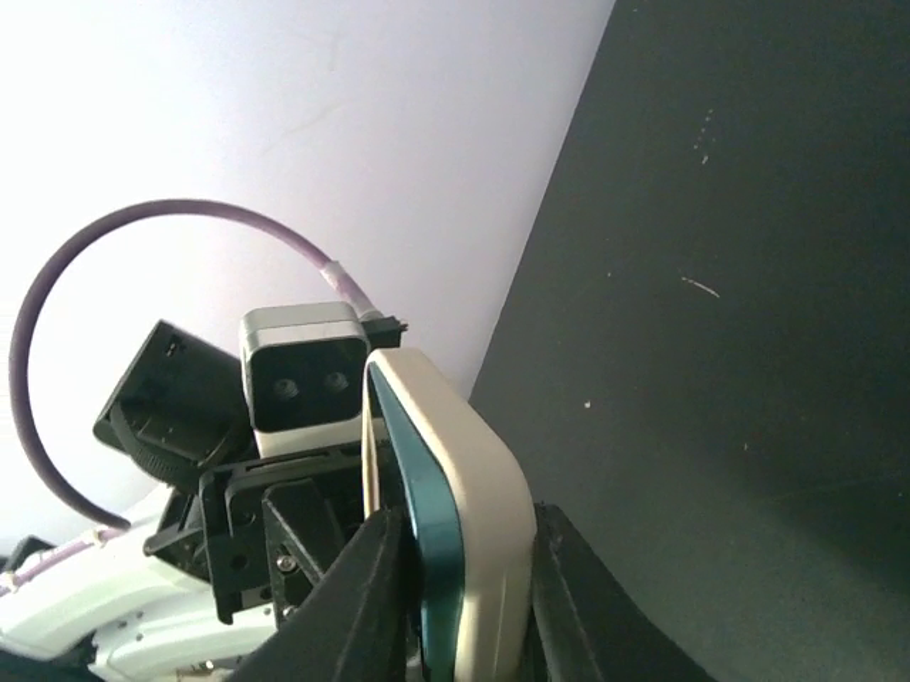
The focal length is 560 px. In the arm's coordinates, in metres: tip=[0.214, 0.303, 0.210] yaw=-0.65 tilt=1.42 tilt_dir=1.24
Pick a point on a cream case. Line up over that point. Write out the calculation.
Cream case: at (484, 455)
Spot straight below the gripper: right of the picture
Gap right in the picture: about 0.018 m, after correcting for the viewing angle (in raw pixels, the point is left of the landing spot)
Gap up in the picture: about 0.004 m
Picture right, in the arm's axes = (cos(yaw), sin(yaw)) = (cos(-0.65), sin(-0.65)) = (0.796, -0.605)
Picture up, in the arm's axes = (-sin(yaw), cos(yaw)) = (0.605, 0.796)
Move = gap right * picture right + gap up * picture up = 0.018 * (0.796, -0.605) + 0.004 * (0.605, 0.796) = (0.017, -0.008) m
Target = tip + move = (0.214, 0.303) + (0.017, -0.008) = (0.231, 0.295) m
Length of the move = sqrt(0.017^2 + (-0.008)^2) = 0.019 m
Already lined up (within 0.02 m)? 0.019 < 0.02, so yes
